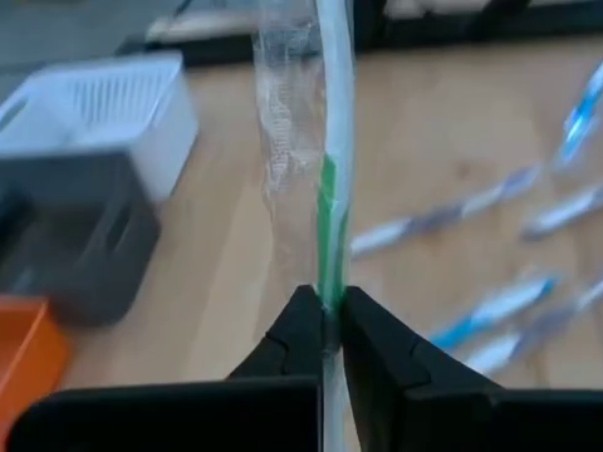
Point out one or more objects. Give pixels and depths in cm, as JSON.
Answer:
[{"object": "white basket", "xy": [89, 107], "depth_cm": 49.3}, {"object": "wrapped green brush", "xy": [327, 163], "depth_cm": 9.5}]

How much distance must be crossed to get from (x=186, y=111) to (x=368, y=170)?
0.210m

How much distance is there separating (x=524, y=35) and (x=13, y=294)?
0.619m

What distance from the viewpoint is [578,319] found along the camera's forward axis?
10.77 inches

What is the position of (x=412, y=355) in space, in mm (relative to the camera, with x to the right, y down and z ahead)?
(19, 22, 68)

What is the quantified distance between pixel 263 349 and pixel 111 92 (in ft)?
1.622

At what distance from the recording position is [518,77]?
0.452 m

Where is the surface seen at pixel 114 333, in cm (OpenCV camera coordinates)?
(-15.2, 8.8, 32.6)

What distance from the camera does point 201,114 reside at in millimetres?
509

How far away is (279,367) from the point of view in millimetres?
64

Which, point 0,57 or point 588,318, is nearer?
point 588,318

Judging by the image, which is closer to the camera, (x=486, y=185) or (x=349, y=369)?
(x=349, y=369)

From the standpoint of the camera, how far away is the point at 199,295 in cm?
33.7

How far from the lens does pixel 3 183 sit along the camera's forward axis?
0.408m

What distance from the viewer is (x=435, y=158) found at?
1.286 feet

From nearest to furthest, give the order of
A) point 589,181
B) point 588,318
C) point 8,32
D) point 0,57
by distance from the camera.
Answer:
point 588,318 → point 589,181 → point 0,57 → point 8,32

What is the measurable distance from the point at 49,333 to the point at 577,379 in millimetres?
356

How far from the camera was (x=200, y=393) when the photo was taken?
0.036m
